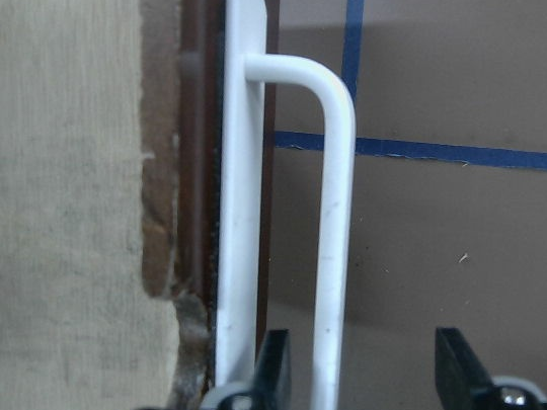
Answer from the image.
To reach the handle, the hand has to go left.
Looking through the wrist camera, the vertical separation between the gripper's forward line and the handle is 9.4 centimetres up.
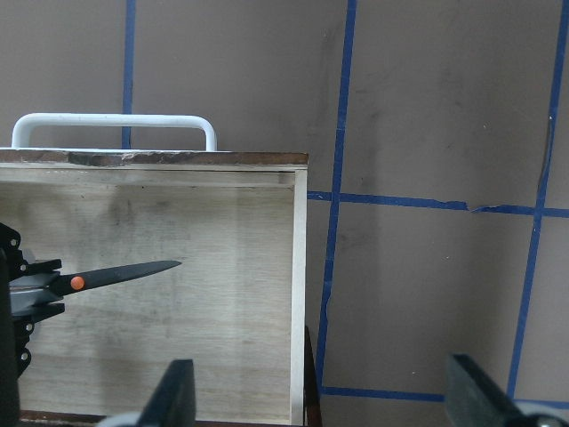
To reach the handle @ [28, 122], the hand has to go left.
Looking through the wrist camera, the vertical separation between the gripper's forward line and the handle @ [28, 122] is 11.7 centimetres up.
